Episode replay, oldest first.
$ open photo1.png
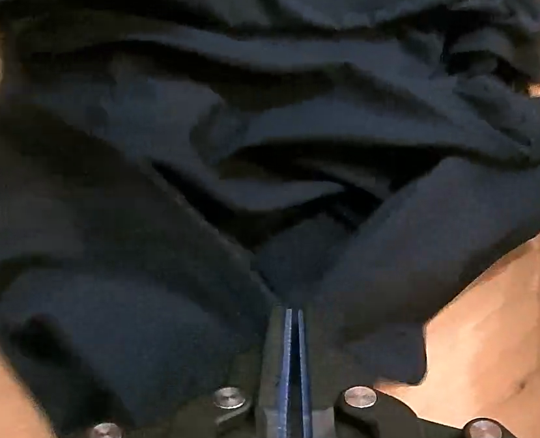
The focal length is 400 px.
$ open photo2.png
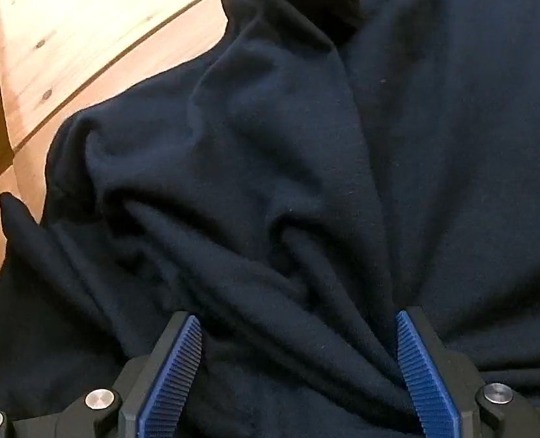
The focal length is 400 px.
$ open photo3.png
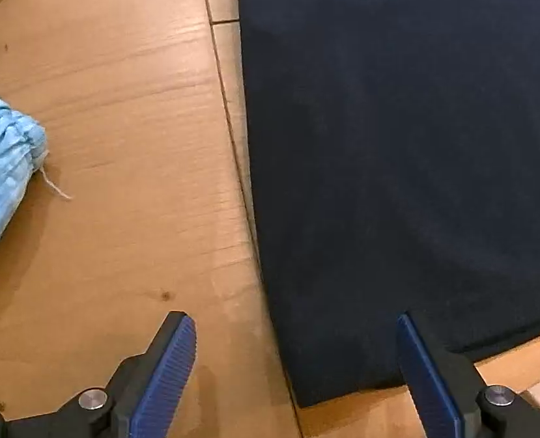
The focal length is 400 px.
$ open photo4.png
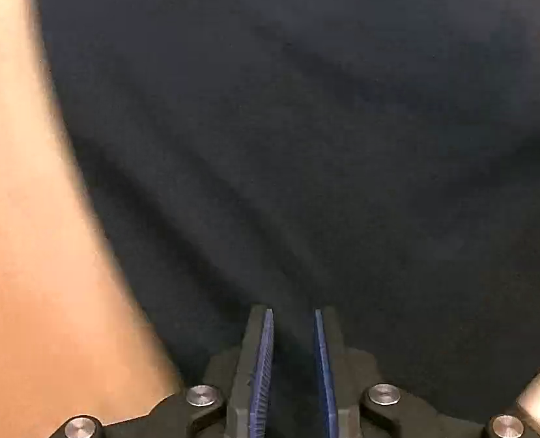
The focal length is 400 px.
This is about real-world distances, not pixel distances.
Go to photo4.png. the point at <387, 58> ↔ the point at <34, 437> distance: 0.38 meters
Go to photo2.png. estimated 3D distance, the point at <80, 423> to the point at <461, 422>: 0.08 meters
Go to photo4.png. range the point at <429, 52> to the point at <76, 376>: 0.37 meters
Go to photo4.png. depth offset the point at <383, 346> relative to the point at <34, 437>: 0.07 meters
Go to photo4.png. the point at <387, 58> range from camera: 0.30 meters
